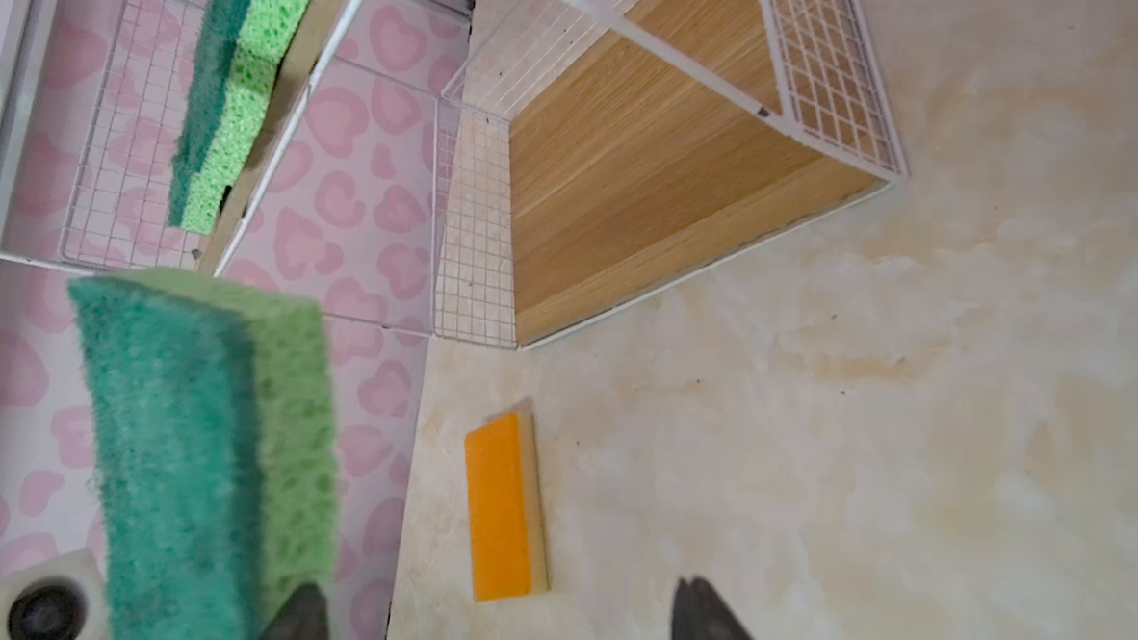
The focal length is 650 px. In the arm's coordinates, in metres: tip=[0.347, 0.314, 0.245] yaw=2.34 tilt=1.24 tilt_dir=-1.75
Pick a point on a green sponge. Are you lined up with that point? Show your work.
Green sponge: pixel (227, 328)
Going straight down, the gripper lands at: (1121, 575)
Gap right in the image ≈ -0.013 m
Gap up in the image ≈ 0.039 m
Image right, in the arm's axes = (cos(yaw), sin(yaw)) = (cos(2.34), sin(2.34)) = (-0.696, 0.718)
Image up, in the arm's axes = (-sin(yaw), cos(yaw)) = (-0.718, -0.696)
Move = gap right · image right + gap up · image up = -0.013 · (-0.696, 0.718) + 0.039 · (-0.718, -0.696) = (-0.019, -0.036) m
New position = tip + move = (0.347, 0.314) + (-0.019, -0.036) = (0.328, 0.278) m
Distance to move = √((-0.019)² + (-0.036)²) = 0.041 m
Lined up (within 0.02 m)? 0.041 ≥ 0.02, so no
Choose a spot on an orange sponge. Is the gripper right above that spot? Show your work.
Orange sponge: pixel (497, 448)
Going straight down, the gripper lands at: (1121, 575)
Gap right in the image ≈ -0.343 m
Gap up in the image ≈ 0.076 m
Image right, in the arm's axes = (cos(yaw), sin(yaw)) = (cos(2.34), sin(2.34)) = (-0.696, 0.718)
Image up, in the arm's axes = (-sin(yaw), cos(yaw)) = (-0.718, -0.696)
Move = gap right · image right + gap up · image up = -0.343 · (-0.696, 0.718) + 0.076 · (-0.718, -0.696) = (0.184, -0.299) m
New position = tip + move = (0.347, 0.314) + (0.184, -0.299) = (0.531, 0.015) m
Distance to move = √(0.184² + (-0.299)²) = 0.351 m
Lined up (within 0.02 m)? 0.351 ≥ 0.02, so no
